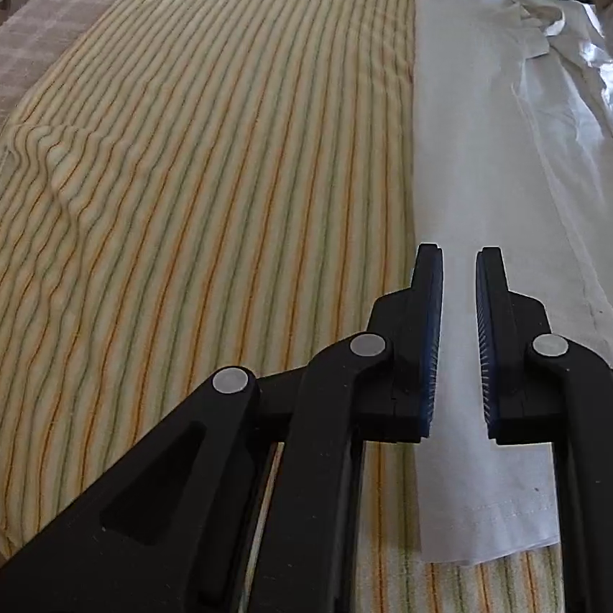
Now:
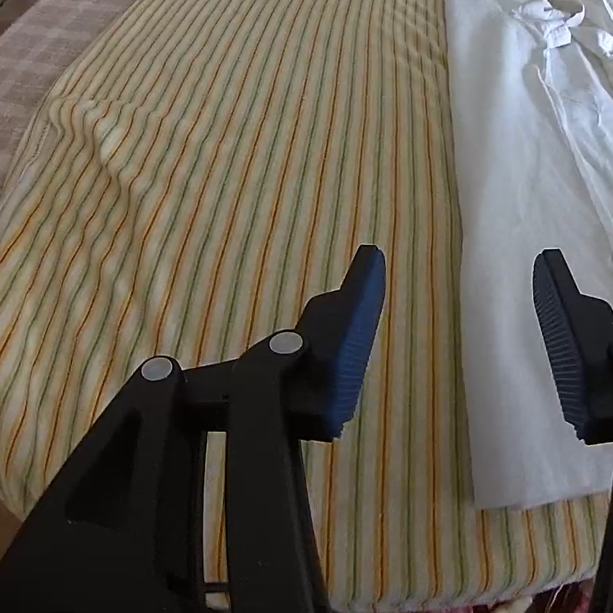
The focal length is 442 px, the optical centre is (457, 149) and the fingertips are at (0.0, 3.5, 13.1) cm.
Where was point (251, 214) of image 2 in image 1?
[197, 244]
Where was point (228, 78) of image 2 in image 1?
[183, 100]
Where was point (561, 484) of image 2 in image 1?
[516, 534]
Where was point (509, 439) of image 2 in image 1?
[458, 489]
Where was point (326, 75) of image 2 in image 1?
[283, 94]
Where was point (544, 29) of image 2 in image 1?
[520, 39]
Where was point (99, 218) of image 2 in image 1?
[50, 249]
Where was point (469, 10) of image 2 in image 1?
[441, 20]
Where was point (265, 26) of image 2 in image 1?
[225, 43]
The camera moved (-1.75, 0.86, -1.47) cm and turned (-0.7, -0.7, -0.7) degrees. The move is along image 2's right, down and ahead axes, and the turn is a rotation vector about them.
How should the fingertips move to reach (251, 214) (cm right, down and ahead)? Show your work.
In image 1: (197, 244)
Lens distortion: too large to triangulate
Estimated depth: about 16.8 cm
Right of the camera: about -8.5 cm
Down from the camera: about 2.7 cm
Offset = (right, down, depth) - fingertips = (-8.5, 2.7, 16.8) - (0.0, 3.5, 13.1) = (-8.5, -0.8, 3.7) cm
Between the fingers? no
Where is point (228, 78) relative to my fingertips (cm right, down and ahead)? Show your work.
In image 1: (183, 100)
Lens distortion: too large to triangulate
Estimated depth: about 21.9 cm
Right of the camera: about -12.6 cm
Down from the camera: about -3.9 cm
Offset = (right, down, depth) - fingertips = (-12.6, -3.9, 21.9) - (0.0, 3.5, 13.1) = (-12.6, -7.4, 8.8) cm
Between the fingers? no
